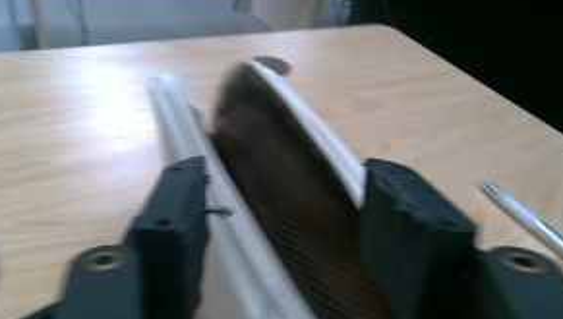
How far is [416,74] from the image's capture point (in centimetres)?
54.0

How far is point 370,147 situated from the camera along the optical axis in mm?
393

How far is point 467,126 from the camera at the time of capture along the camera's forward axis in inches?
18.09

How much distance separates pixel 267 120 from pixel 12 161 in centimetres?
20.5

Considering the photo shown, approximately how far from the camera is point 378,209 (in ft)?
0.326

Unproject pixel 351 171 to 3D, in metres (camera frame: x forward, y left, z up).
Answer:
(0.176, -0.028, -0.005)

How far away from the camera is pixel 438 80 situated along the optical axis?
1.763ft

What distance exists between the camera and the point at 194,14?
6.610 ft

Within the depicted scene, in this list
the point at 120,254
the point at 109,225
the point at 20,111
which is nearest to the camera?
the point at 120,254

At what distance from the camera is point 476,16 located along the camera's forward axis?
1021 mm

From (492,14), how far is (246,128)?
3.117 ft

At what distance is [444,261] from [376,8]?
1362mm

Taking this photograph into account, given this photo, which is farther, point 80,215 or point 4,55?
point 4,55

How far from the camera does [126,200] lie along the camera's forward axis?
0.283 meters

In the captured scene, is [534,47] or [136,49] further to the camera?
[534,47]

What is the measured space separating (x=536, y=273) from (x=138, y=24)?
1943 millimetres

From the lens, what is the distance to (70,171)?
0.966ft

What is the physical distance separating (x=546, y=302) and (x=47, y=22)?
5.637 feet

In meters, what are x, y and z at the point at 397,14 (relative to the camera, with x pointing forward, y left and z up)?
(1.256, -0.326, 0.411)

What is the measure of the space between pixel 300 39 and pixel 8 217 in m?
0.413

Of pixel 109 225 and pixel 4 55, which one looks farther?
pixel 4 55

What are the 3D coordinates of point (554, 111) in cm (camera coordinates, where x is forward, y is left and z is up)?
(88.1, -53.4, 9.3)

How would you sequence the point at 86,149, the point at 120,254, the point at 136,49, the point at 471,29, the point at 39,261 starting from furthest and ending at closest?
the point at 471,29 > the point at 136,49 > the point at 86,149 > the point at 39,261 > the point at 120,254
